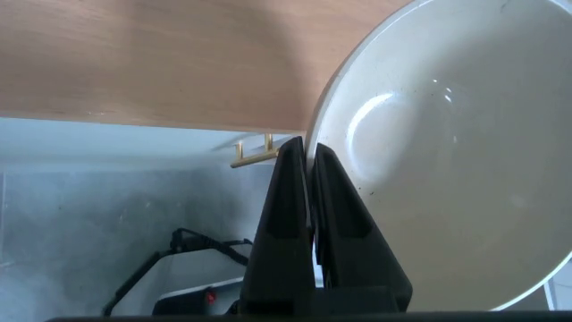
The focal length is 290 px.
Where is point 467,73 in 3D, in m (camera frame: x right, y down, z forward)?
(0.099, -0.049, 0.156)

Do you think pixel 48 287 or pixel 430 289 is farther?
pixel 48 287

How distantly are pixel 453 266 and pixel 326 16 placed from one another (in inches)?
8.74

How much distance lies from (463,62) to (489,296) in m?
0.122

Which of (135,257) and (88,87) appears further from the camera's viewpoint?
(135,257)

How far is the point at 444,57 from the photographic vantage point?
151 mm

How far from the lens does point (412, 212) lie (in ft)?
0.549

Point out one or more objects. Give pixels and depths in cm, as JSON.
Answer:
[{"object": "bowl", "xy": [447, 142], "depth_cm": 17.0}]

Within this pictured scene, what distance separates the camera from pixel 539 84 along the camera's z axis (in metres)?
0.148

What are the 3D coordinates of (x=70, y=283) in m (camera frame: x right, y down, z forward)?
(-0.580, 0.322, 0.778)

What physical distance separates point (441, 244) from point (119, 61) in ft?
0.697

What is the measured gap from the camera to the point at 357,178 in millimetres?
162

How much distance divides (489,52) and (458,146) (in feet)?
0.171

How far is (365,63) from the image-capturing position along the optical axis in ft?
0.451

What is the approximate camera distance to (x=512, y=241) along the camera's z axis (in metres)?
0.160

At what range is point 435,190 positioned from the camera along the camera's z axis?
0.561 feet

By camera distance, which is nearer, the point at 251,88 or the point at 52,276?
the point at 251,88

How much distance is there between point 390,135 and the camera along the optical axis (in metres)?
0.165
